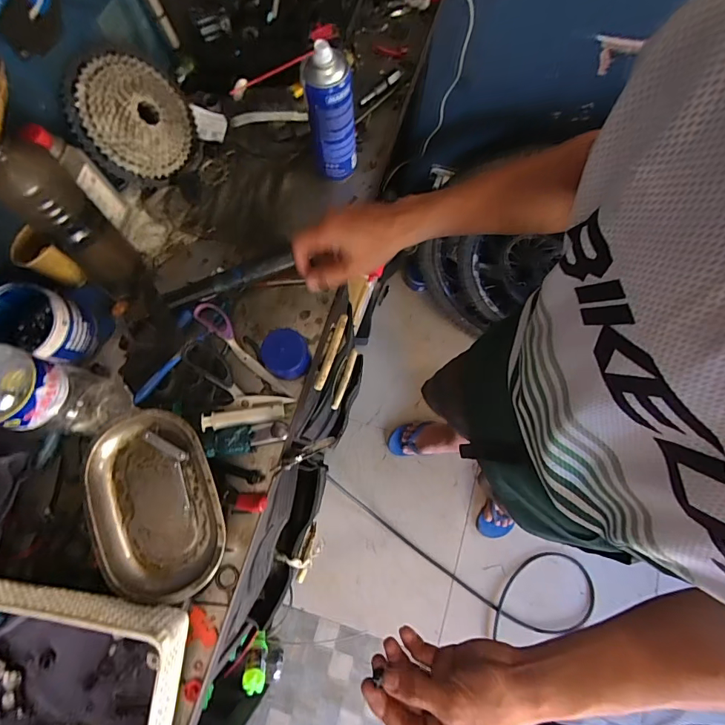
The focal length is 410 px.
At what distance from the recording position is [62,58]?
53.8cm

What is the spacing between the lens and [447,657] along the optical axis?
40.5cm

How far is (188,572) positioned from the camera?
0.501 meters

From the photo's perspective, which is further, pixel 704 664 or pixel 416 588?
pixel 416 588

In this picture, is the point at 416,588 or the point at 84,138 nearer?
the point at 84,138

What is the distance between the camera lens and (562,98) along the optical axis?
3.270 ft

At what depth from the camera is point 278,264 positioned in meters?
0.609

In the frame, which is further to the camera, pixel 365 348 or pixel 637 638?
pixel 365 348

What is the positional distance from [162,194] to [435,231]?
46.6 centimetres

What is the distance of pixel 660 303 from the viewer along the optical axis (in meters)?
0.228

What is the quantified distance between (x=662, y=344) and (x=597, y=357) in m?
0.055

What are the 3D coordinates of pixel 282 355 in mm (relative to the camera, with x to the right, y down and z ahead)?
(-114, -11, 581)

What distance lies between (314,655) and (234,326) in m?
1.092

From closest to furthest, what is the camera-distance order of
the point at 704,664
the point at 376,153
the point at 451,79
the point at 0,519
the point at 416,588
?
the point at 704,664, the point at 0,519, the point at 376,153, the point at 451,79, the point at 416,588

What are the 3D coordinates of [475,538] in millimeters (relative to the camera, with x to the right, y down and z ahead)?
(354, 553, 1328)

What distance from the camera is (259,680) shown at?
107.7cm

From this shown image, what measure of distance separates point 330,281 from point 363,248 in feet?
0.188

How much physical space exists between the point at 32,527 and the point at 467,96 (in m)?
1.213

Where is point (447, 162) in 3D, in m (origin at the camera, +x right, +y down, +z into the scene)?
(0.255, -0.607, 1.243)

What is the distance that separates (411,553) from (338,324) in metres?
0.916

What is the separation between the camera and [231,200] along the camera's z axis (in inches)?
26.52

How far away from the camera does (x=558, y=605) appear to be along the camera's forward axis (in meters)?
1.259

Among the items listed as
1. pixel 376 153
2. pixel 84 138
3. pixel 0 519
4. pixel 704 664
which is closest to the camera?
pixel 704 664
